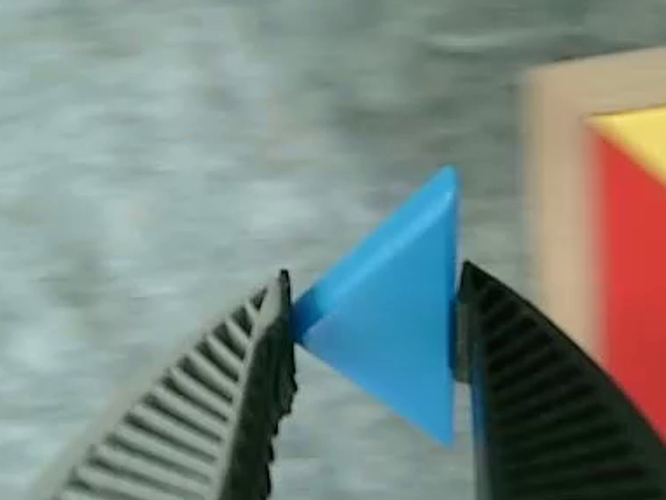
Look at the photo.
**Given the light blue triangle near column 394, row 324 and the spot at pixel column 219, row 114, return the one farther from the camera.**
spot at pixel column 219, row 114

